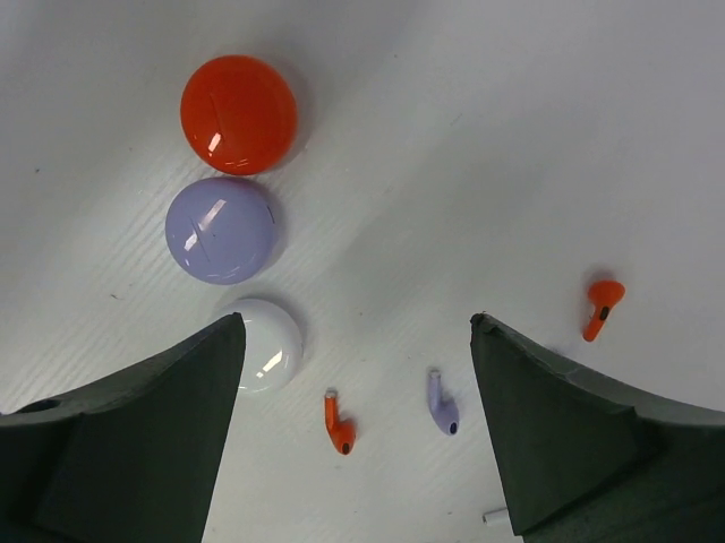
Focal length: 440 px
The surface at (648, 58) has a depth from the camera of 8 in.
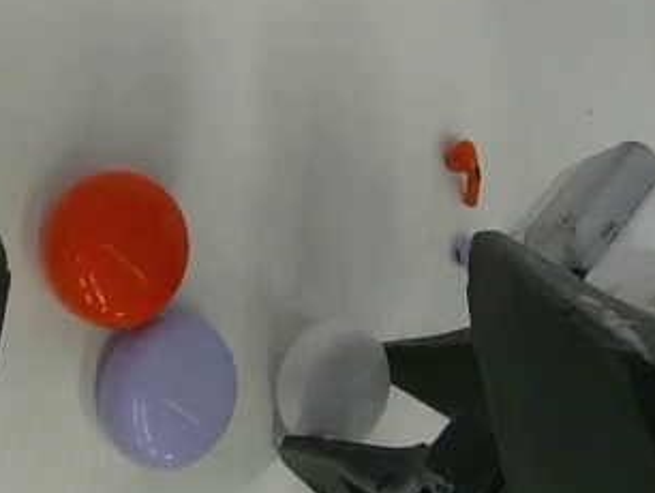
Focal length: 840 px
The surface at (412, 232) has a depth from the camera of 15 in.
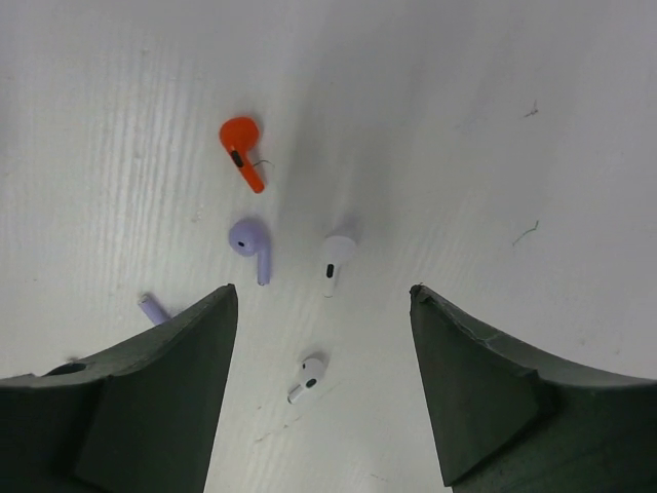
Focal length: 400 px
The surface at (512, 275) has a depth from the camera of 8 in.
